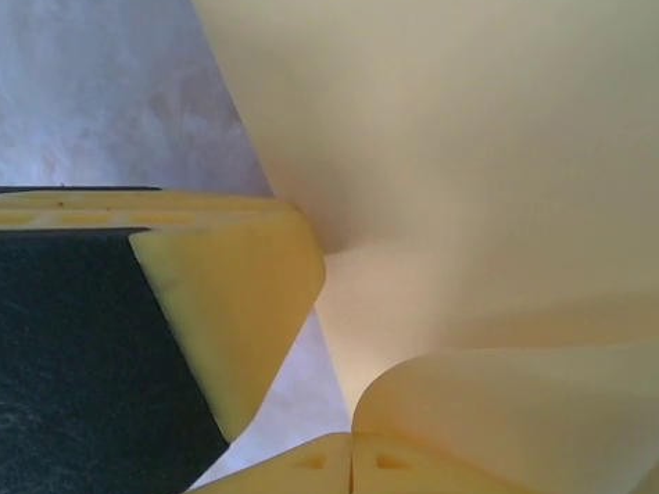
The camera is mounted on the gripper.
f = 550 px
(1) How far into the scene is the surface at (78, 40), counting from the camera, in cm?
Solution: Around 16.7 centimetres
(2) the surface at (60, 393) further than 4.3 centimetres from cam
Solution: Yes
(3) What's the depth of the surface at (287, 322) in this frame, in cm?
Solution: Around 9.8 centimetres
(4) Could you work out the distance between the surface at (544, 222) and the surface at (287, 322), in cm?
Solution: Around 4.7 centimetres
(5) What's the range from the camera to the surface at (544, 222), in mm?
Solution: Around 79 millimetres
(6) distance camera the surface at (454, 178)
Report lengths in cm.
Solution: Around 8.7 centimetres
